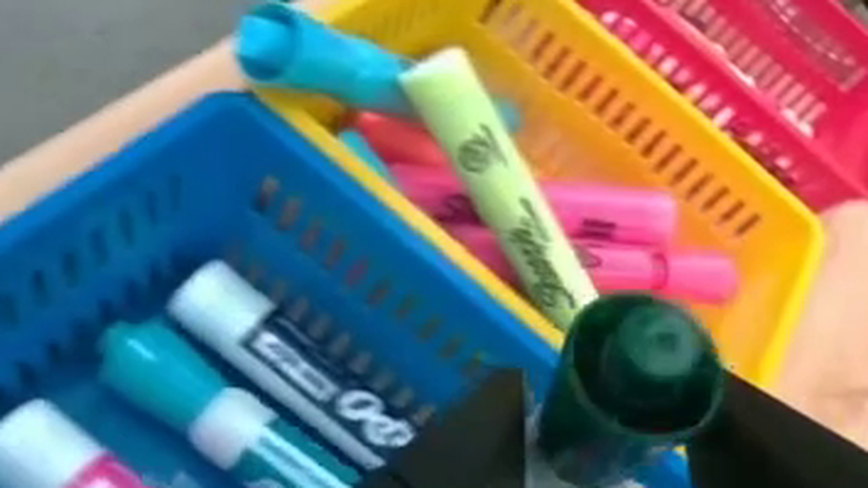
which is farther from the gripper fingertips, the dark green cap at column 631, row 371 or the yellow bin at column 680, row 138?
The yellow bin

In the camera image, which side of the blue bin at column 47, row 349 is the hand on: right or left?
Right

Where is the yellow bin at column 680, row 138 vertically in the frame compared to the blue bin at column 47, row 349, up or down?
Up

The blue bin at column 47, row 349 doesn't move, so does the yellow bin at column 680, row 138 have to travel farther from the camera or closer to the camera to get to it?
Closer

